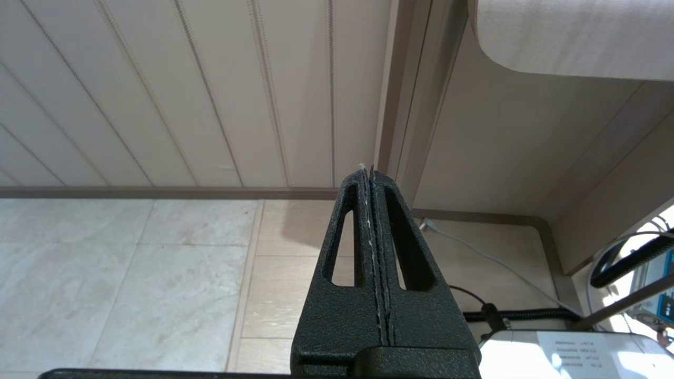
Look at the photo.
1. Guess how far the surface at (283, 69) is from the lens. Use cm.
59.7 centimeters
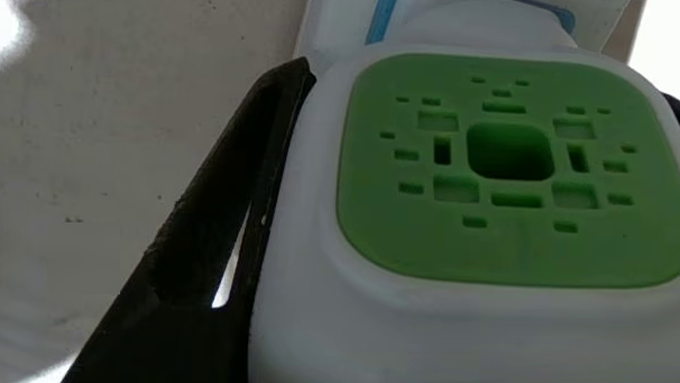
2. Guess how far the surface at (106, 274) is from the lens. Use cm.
20.5 centimeters
